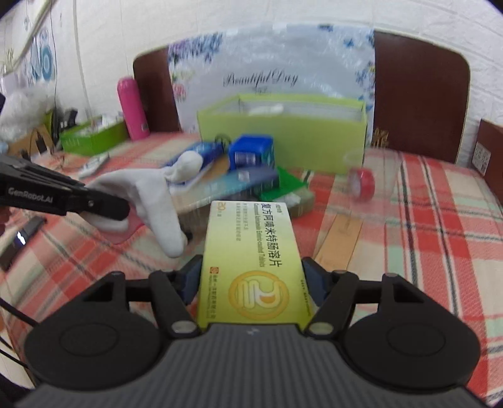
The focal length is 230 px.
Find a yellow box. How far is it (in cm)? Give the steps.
Pixel: (251, 251)
Edges: (202, 264), (301, 264)
Size in the image = 301 - 202 = 99 px
Physical size ≈ 5.5 cm
Depth = focal length * physical size / size in the image = 230 * 5.5 / 99 = 12.8 cm
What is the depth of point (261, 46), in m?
0.409
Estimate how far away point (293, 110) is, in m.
0.457
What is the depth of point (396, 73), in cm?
33.2
